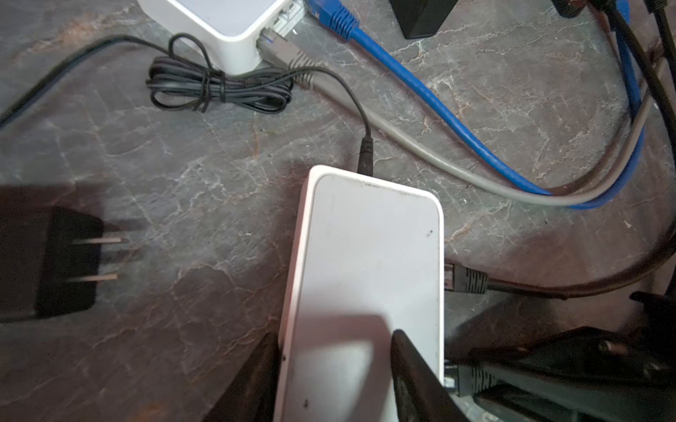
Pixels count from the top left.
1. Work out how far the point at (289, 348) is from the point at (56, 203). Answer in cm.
Approx. 11.5 cm.
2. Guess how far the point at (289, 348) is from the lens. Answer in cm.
Approx. 8.4 cm.
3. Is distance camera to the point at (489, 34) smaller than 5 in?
Nope.
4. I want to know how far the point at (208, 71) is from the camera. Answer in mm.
Approx. 115 mm.
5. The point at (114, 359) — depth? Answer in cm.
Approx. 9.4 cm.
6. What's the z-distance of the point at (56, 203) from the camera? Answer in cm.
Approx. 10.1 cm.
